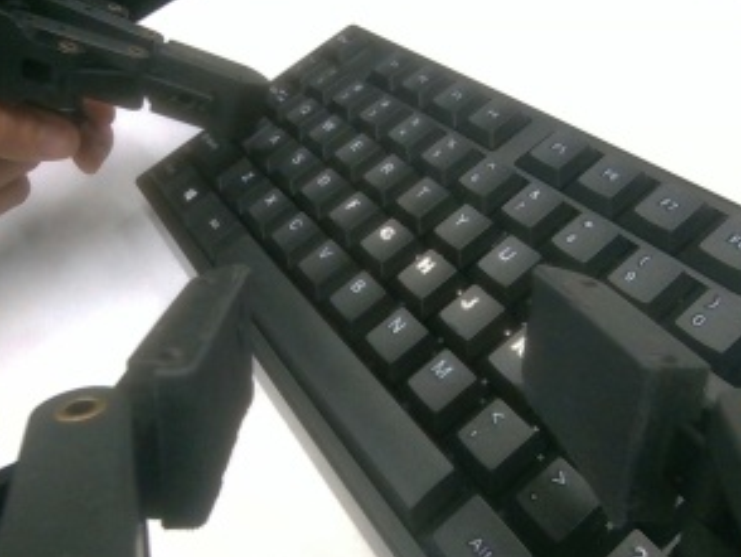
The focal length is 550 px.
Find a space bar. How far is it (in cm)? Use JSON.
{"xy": [409, 470], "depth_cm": 13.0}
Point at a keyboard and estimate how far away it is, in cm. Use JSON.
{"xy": [409, 187], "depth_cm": 18.8}
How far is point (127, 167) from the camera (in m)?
0.275
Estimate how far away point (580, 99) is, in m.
0.216
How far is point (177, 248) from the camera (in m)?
0.230
